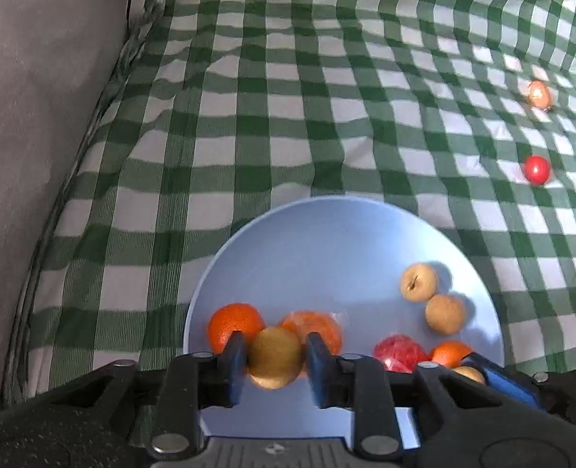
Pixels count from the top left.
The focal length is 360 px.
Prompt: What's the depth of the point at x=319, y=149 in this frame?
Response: Roughly 0.290 m.

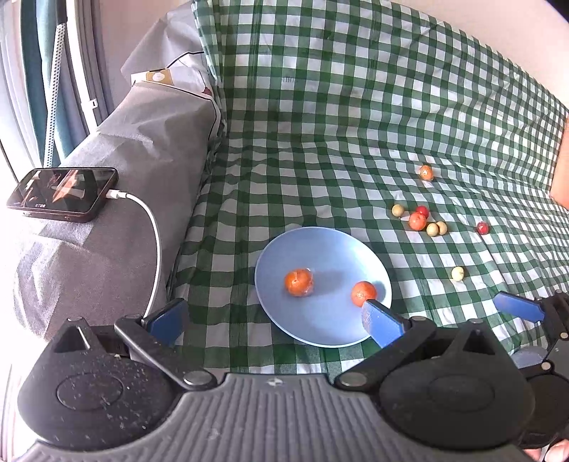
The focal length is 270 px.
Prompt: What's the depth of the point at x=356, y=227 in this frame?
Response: Roughly 0.463 m.

